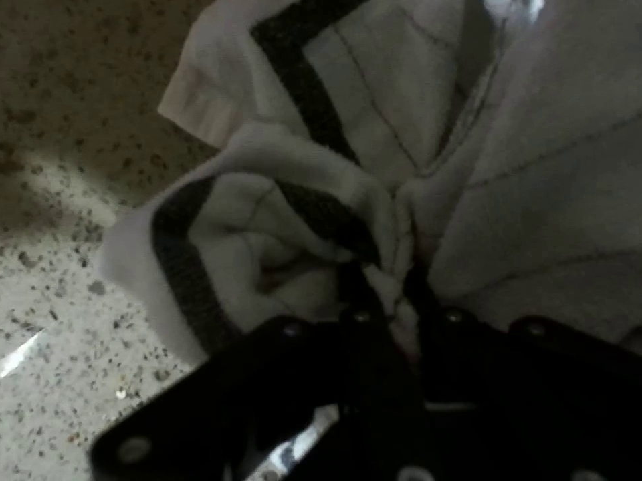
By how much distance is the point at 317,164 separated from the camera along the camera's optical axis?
0.143 metres

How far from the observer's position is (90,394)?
21.2 centimetres

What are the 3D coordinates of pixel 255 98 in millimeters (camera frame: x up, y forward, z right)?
(43, 148, -20)

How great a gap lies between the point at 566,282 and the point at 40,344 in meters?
0.205

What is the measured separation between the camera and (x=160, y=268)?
0.131 meters

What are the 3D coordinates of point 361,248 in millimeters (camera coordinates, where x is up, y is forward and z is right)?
(-3, 149, 12)

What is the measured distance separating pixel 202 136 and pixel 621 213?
0.126m

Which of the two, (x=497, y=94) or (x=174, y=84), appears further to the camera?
(x=174, y=84)

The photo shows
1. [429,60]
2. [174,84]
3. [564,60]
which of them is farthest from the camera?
[174,84]

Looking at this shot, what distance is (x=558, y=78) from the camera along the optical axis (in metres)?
0.122

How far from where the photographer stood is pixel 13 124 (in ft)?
0.604

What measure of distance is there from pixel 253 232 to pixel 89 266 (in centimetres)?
9.3

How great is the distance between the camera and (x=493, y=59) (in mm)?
138

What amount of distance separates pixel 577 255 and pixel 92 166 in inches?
6.61

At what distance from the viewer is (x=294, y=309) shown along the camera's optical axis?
0.145m

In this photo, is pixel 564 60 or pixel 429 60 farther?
pixel 429 60

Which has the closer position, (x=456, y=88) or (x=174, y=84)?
(x=456, y=88)

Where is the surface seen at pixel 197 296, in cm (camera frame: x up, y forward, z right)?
(-1.5, 13.1, -3.4)

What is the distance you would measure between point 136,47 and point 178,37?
0.053 feet

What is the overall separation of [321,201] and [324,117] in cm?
2.7

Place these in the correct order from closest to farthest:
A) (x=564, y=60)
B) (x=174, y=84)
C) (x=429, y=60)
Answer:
(x=564, y=60) → (x=429, y=60) → (x=174, y=84)

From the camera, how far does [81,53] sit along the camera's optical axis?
0.176 m

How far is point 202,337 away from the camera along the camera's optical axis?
130 mm
